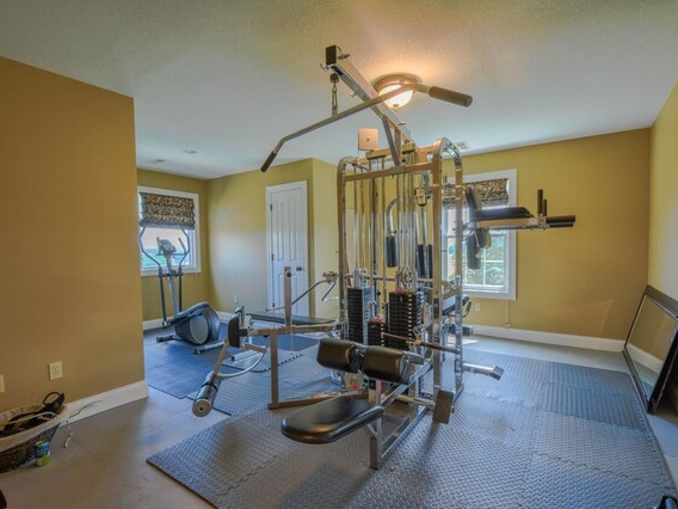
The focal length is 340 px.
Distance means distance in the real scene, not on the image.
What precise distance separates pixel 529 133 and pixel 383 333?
2.96 meters

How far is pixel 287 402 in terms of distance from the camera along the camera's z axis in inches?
105

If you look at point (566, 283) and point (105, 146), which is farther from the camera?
point (566, 283)

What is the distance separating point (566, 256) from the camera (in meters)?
4.05

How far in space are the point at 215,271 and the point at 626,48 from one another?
6047 millimetres

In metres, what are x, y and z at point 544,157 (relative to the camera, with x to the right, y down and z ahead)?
(2.57, -1.21, 4.15)

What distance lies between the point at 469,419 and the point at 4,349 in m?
3.22

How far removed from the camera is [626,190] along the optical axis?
145 inches

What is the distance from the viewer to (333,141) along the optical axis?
4101 millimetres

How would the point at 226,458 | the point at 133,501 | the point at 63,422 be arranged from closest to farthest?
the point at 133,501 < the point at 226,458 < the point at 63,422

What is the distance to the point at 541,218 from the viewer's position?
2686mm

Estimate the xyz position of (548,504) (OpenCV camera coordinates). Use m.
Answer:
(1.03, 1.23, 1.64)

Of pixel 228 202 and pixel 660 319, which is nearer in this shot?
pixel 660 319

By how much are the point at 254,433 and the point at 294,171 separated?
12.1ft

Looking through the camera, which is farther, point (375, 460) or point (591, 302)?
point (591, 302)

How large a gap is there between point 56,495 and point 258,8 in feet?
9.05

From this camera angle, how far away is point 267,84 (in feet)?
8.62

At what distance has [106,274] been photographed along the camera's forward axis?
277cm

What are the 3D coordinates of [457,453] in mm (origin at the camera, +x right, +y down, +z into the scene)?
(729, 1217, 2054)

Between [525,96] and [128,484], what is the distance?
12.7 ft

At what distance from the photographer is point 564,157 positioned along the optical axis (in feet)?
13.2

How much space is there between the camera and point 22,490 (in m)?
1.85

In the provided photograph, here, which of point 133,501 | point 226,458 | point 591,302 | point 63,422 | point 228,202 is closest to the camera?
point 133,501
